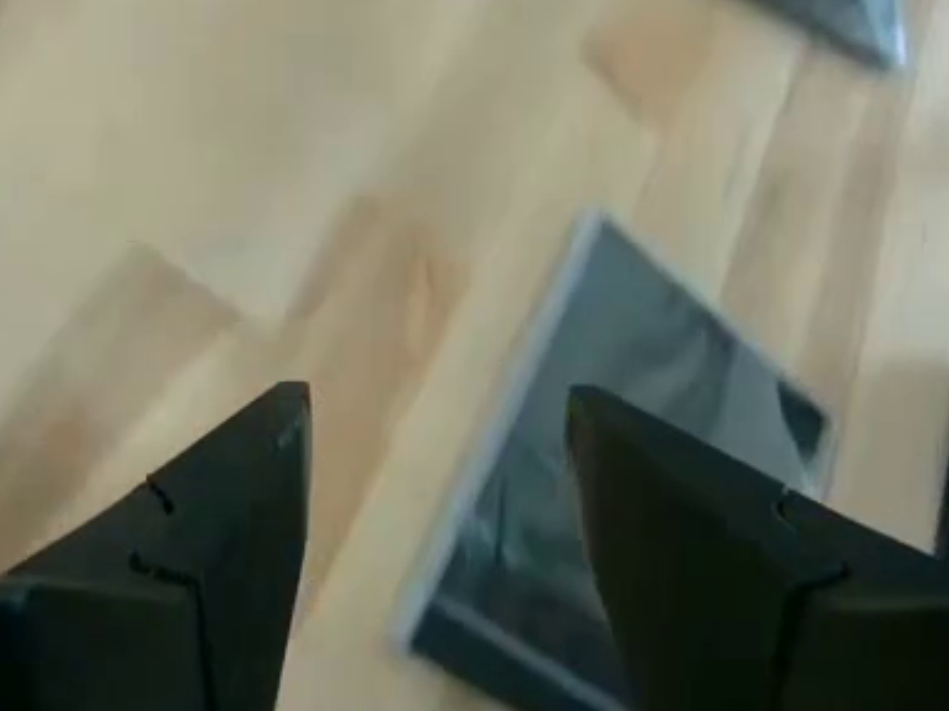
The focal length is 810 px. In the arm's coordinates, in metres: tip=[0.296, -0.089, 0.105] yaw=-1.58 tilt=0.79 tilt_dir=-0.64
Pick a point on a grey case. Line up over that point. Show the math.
Grey case: at (657, 343)
Where the gripper would land: (189, 456)
Error right in the picture: about 0.174 m
Error up in the picture: about 0.044 m
Picture right, in the arm's axes = (cos(yaw), sin(yaw)) = (cos(-1.58), sin(-1.58)) = (-0.009, -1.000)
Picture up, in the arm's axes = (-sin(yaw), cos(yaw)) = (1.000, -0.009)
Move = error right * picture right + error up * picture up = 0.174 * (-0.009, -1.000) + 0.044 * (1.000, -0.009) = (0.042, -0.174) m
Goal = tip + move = (0.296, -0.089) + (0.042, -0.174) = (0.338, -0.263) m
Distance to move = sqrt(0.042^2 + (-0.174)^2) = 0.179 m
Already lined up (within 0.02 m)? 0.179 >= 0.02, so no
